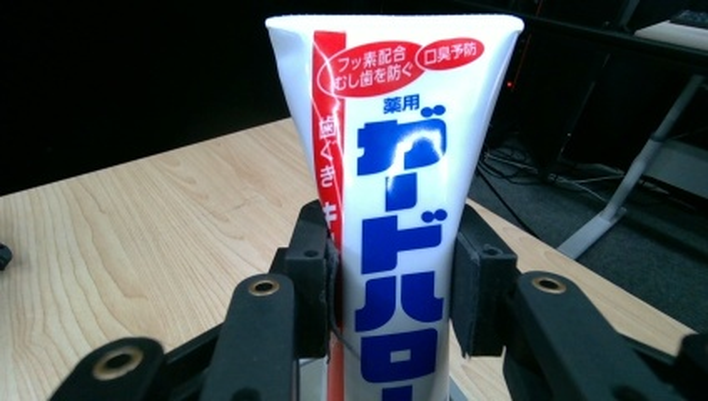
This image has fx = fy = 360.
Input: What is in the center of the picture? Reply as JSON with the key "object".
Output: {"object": "toothpaste tube"}
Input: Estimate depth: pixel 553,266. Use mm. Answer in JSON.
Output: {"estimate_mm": 357}
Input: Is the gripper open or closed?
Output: Closed around an object
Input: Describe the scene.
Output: A black two-fingered gripper holds a white tube with blue and red Japanese lettering upright over a light wood-grain table. The background is mostly dark, with a grey floor, some cables and a slanted metal leg visible on the right.
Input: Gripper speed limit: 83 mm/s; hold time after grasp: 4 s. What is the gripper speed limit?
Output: 83 mm/s
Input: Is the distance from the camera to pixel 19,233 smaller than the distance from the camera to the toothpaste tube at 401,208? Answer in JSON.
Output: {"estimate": false}
